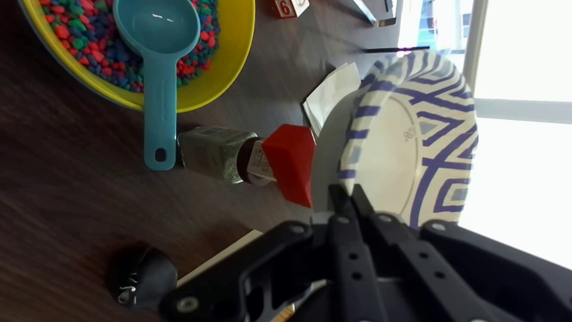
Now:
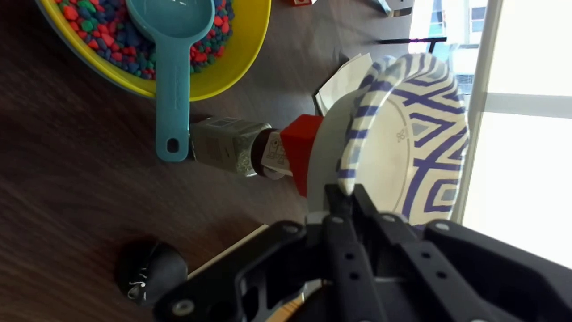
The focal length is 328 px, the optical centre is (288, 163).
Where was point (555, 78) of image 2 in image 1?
[538, 84]
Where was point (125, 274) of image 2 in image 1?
[116, 280]
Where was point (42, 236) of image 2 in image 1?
[35, 243]
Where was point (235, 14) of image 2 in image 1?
[221, 29]
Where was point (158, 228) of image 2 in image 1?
[149, 235]
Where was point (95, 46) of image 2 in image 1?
[85, 62]
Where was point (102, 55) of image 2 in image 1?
[92, 70]
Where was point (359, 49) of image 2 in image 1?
[345, 58]
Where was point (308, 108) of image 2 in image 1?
[295, 116]
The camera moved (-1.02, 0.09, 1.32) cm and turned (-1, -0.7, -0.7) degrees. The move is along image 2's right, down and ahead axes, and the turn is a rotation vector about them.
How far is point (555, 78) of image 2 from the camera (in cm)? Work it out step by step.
Match in image 1: (538, 84)
Lens distortion: small
Without the rotation = (538, 84) rotated by (1, 0.7, 0.7) degrees = (546, 80)
Disparity in x = 546 − 555 = -9 px, too small to triangulate
Estimated depth ≈ 80.2 cm
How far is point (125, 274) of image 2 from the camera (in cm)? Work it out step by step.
Match in image 1: (116, 280)
Lens distortion: small
Without the rotation = (116, 280) rotated by (1, 0.7, 0.7) degrees = (121, 271)
Disparity in x = 121 − 125 = -4 px, too small to triangulate
Estimated depth ≈ 28.7 cm
